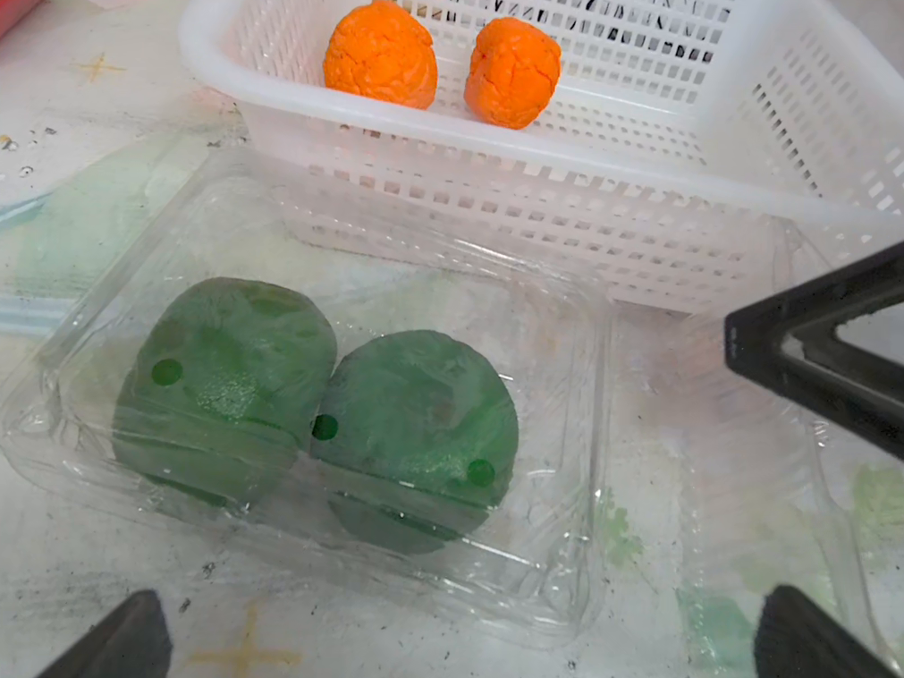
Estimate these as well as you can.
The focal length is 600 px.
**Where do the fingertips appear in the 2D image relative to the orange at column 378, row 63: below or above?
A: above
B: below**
B

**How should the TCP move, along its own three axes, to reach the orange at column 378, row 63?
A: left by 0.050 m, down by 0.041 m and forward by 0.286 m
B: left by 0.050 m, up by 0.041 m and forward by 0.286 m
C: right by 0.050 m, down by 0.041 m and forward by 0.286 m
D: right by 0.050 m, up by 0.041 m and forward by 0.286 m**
B

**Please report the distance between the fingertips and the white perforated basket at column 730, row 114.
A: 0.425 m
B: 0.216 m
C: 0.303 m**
A

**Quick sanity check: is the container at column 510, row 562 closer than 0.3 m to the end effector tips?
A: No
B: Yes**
B

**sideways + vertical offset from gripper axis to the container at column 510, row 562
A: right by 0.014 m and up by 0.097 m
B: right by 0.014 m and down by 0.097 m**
B

